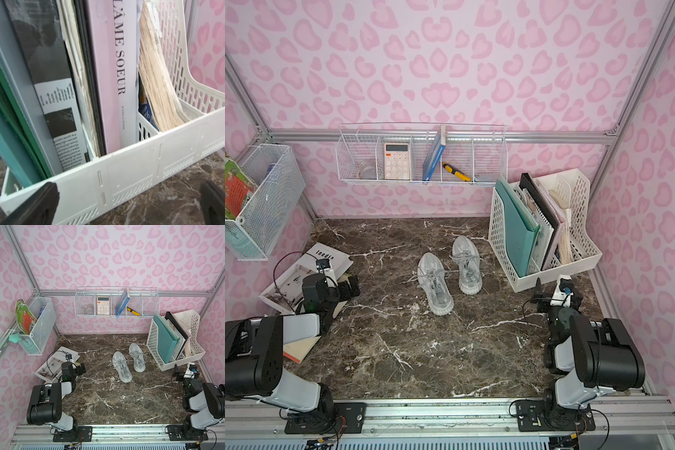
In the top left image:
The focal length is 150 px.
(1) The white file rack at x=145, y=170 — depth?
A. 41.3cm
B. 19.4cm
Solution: B. 19.4cm
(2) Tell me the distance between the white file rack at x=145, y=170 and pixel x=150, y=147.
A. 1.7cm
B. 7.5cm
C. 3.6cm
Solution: C. 3.6cm
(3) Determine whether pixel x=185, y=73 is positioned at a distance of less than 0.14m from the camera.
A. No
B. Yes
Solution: A. No
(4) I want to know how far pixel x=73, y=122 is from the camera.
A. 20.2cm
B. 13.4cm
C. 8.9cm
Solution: A. 20.2cm
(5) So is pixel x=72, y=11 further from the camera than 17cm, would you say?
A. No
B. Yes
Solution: A. No
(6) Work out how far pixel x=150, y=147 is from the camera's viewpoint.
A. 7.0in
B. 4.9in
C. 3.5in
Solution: A. 7.0in
